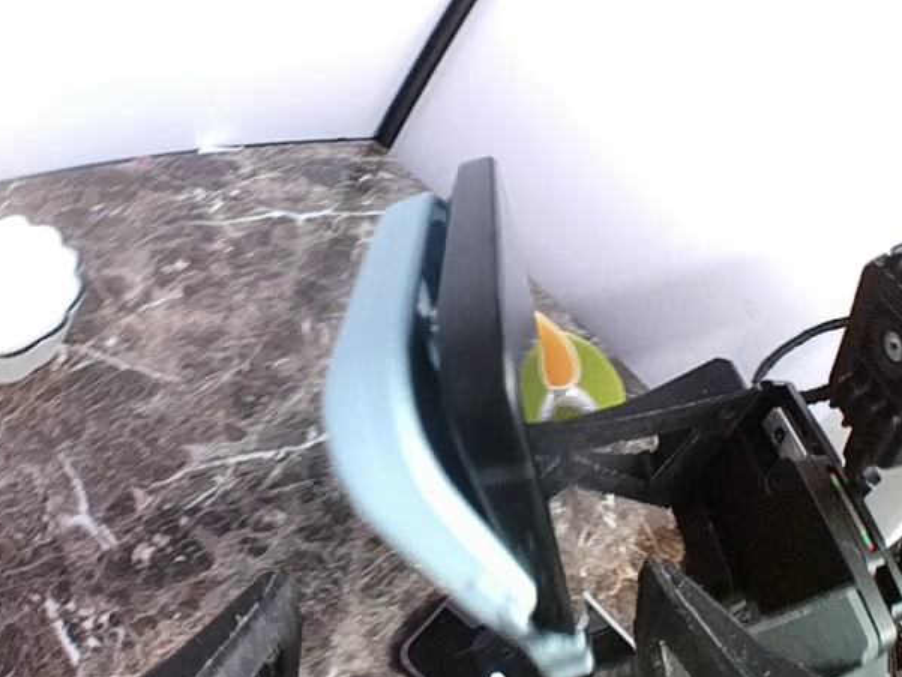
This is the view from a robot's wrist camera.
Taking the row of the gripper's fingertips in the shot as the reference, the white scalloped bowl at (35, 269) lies above it.
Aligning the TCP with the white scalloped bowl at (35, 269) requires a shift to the left.
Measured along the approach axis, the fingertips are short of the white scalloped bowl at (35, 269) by 0.218 metres.
